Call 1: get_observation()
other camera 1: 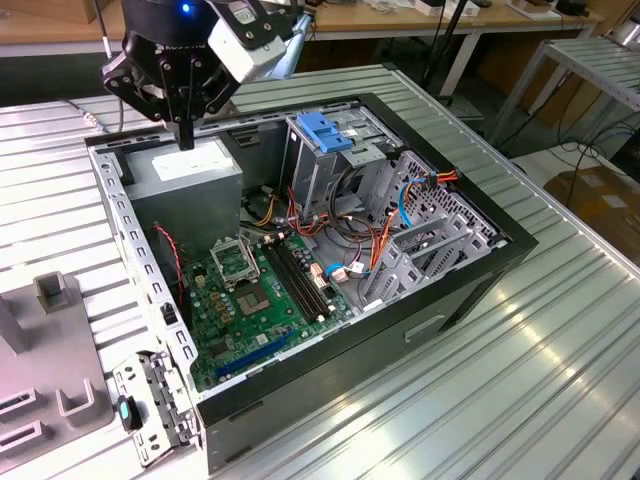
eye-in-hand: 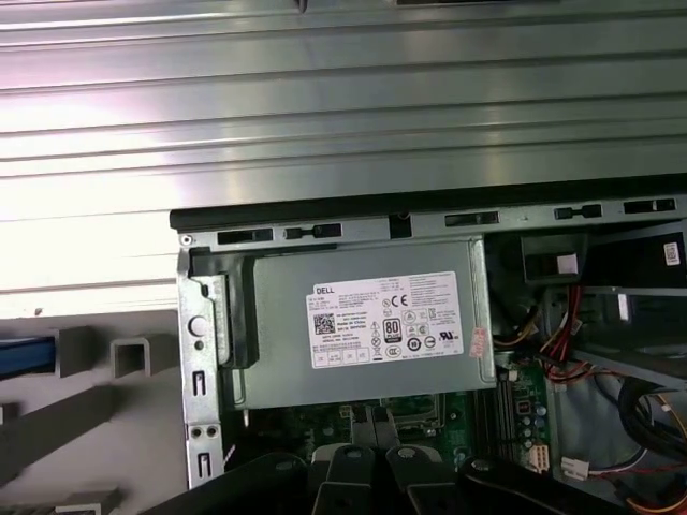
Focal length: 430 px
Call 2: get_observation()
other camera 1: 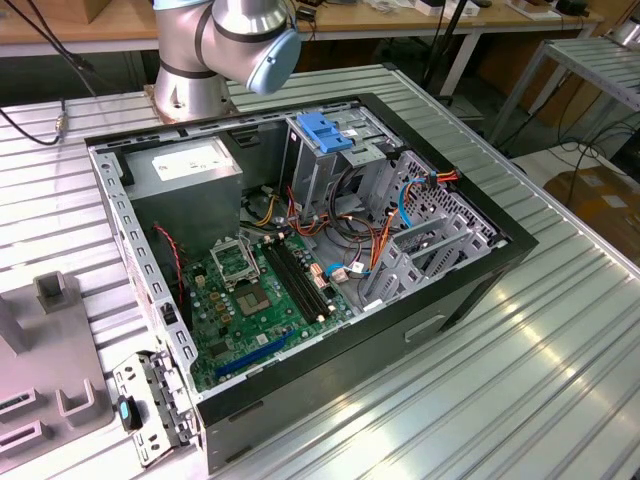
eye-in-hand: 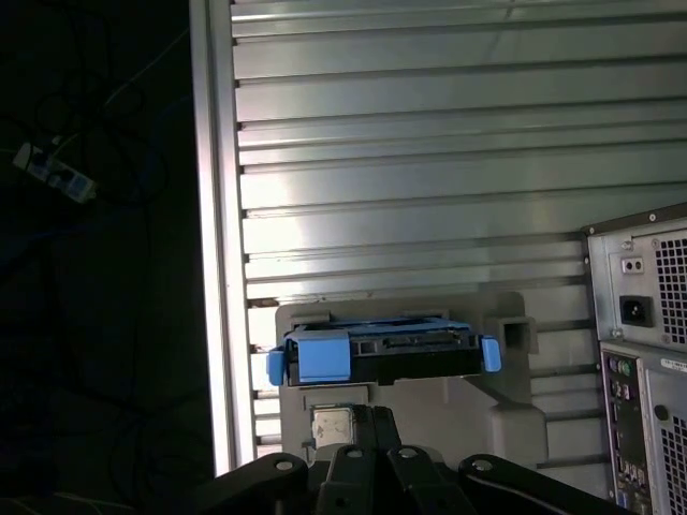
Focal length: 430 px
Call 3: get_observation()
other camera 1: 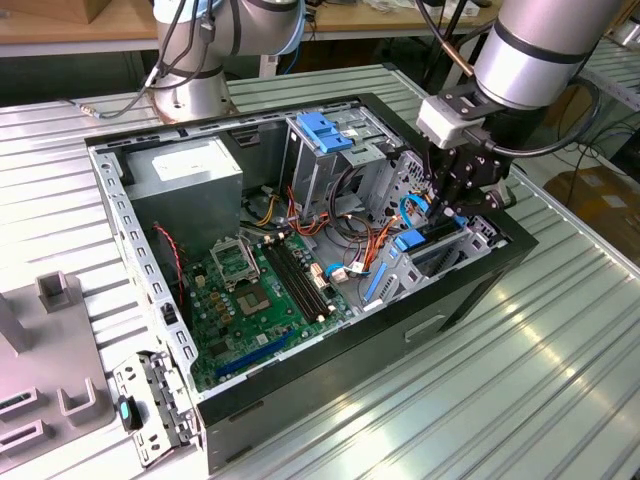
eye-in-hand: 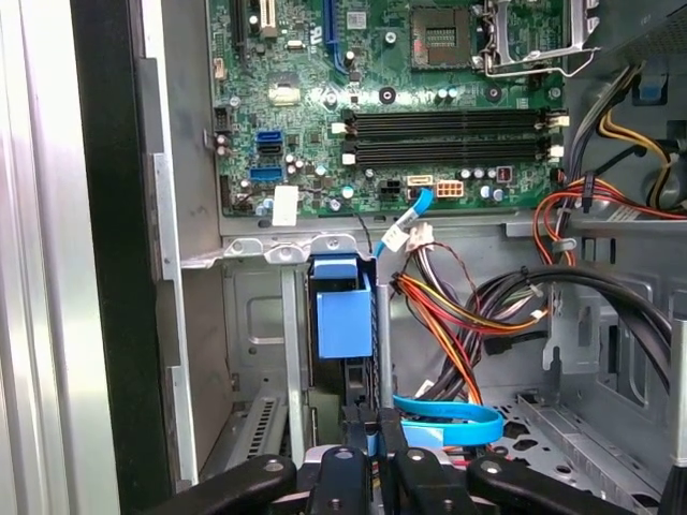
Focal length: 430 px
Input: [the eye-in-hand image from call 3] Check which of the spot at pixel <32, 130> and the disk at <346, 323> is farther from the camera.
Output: The spot at pixel <32, 130>.
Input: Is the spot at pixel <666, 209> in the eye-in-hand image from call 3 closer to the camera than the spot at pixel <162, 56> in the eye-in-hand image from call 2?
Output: Yes.
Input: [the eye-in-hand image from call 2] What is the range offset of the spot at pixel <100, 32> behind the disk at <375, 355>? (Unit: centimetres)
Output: Around 100.0 centimetres.
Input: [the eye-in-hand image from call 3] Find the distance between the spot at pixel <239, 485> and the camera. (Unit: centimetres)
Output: Around 9.9 centimetres.
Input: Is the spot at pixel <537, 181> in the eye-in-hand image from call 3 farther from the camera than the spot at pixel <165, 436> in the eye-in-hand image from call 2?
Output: No.
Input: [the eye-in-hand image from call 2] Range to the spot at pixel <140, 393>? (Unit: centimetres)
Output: Around 116.5 centimetres.
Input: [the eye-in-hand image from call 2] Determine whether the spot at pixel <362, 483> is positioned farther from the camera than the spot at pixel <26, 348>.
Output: No.
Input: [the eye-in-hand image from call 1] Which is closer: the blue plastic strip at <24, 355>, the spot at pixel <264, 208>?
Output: The spot at pixel <264, 208>.
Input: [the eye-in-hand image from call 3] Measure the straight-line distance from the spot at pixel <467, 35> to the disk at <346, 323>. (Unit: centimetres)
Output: Around 23.7 centimetres.
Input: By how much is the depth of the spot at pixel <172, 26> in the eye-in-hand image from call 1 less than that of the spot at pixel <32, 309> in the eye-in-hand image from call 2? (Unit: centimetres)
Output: 77.9 centimetres.
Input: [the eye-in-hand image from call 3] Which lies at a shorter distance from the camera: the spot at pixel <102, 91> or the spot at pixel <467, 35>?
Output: The spot at pixel <102, 91>.
